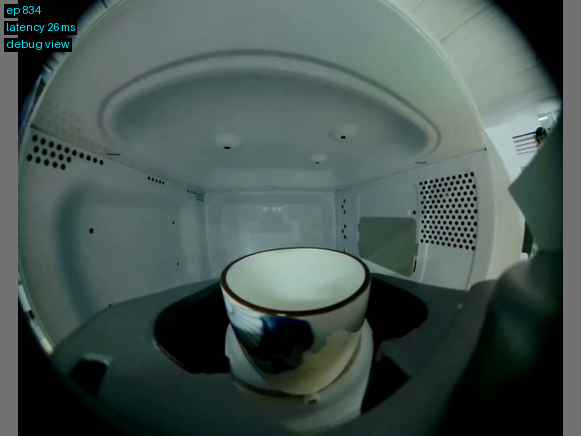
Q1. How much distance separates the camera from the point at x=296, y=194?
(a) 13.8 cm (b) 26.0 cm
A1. b

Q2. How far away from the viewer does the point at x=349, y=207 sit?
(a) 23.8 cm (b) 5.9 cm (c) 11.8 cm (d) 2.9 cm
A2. a

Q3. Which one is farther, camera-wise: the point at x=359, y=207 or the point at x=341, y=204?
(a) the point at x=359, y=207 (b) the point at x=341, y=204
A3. b

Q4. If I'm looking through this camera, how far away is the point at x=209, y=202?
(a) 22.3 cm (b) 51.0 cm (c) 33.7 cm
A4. a

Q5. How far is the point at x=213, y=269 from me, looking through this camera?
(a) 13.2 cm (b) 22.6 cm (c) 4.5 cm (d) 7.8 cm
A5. b

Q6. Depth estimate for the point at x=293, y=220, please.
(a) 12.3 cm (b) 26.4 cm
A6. b

